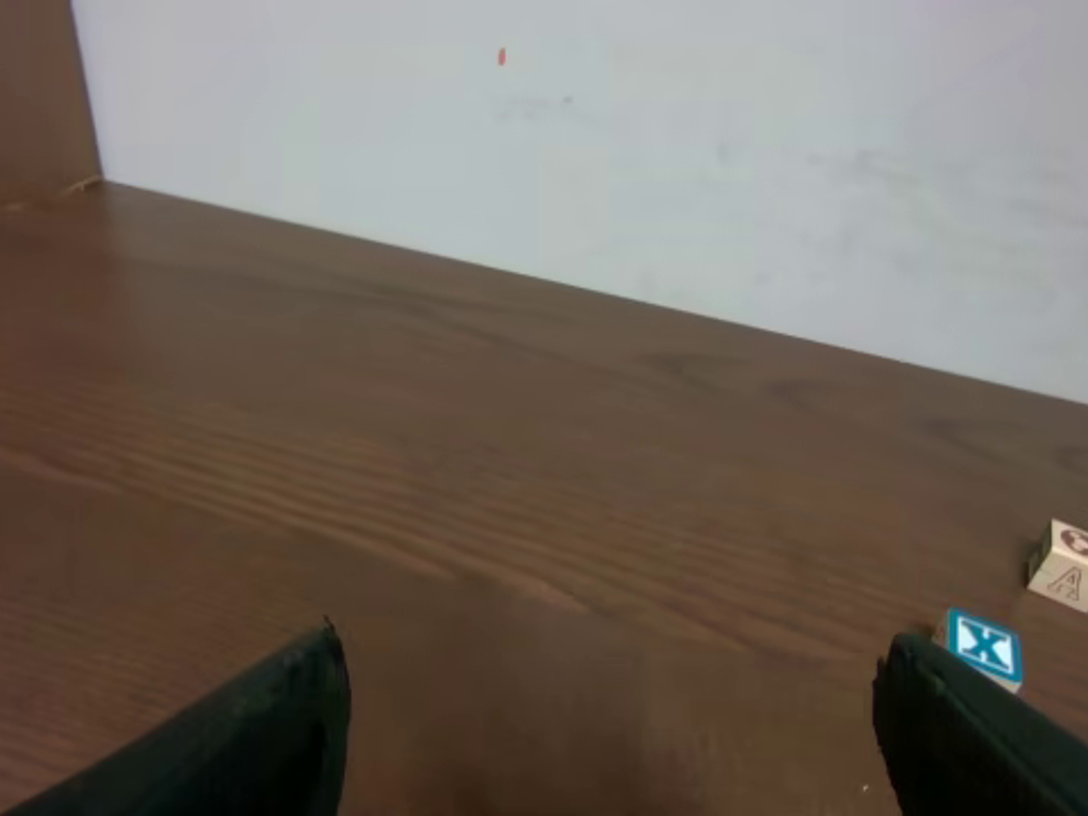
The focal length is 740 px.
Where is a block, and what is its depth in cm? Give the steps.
Position in the image: (1071, 565)
Opposite edges: (1058, 599), (1085, 534)
Size in the image = √((1085 - 1058)² + (599 - 534)²) = 70 px
Real size ≈ 3.6 cm
Depth = focal length × real size / size in the image = 740 × 3.6 / 70 = 38.1 cm
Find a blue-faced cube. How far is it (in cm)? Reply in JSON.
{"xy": [969, 635], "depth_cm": 30.5}
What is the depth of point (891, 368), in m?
0.587
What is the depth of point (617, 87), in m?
0.541
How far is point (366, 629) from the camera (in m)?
0.299
